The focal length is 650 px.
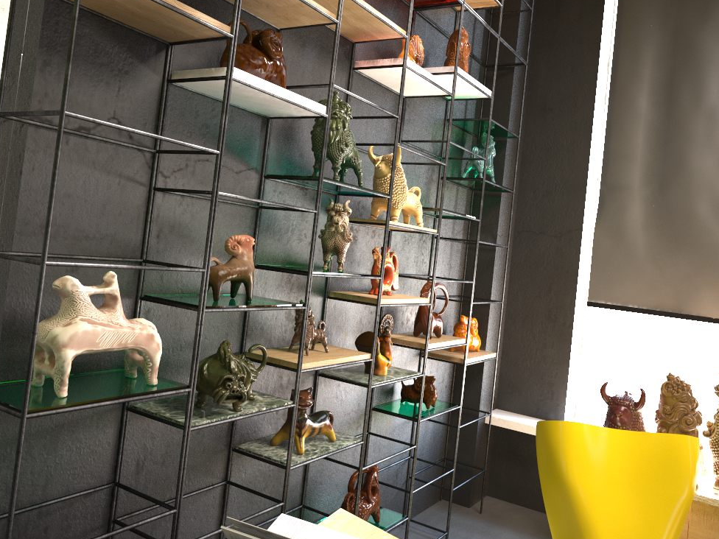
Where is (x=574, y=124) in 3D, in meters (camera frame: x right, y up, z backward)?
(1.36, 0.92, -4.08)

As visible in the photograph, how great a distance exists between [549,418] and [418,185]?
5.75 ft

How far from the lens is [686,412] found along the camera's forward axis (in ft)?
10.3

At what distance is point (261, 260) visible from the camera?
2458 mm

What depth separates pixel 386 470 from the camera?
11.5 feet

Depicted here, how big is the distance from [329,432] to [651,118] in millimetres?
2733

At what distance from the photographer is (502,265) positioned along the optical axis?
13.6 ft

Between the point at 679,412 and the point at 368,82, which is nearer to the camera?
the point at 368,82

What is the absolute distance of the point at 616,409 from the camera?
3.25 metres

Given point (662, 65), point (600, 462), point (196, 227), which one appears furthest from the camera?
point (662, 65)

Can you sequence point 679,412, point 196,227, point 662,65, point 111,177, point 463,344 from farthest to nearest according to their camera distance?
point 662,65 > point 463,344 > point 679,412 > point 196,227 > point 111,177

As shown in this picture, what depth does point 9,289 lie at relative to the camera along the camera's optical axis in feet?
5.42

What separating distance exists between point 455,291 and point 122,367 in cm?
243

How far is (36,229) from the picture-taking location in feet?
5.55

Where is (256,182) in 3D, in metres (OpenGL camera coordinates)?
(-0.38, 0.32, -2.39)

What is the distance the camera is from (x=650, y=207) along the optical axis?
386 centimetres

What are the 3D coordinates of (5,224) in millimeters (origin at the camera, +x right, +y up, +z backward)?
(-907, 116, -1666)

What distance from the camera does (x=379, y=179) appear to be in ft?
9.28

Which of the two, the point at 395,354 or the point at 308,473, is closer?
the point at 308,473

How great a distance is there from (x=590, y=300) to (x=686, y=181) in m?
0.88

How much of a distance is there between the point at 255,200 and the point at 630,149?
9.17 feet

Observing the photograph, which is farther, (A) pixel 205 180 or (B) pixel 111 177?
(A) pixel 205 180

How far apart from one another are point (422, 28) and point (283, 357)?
1.92 meters
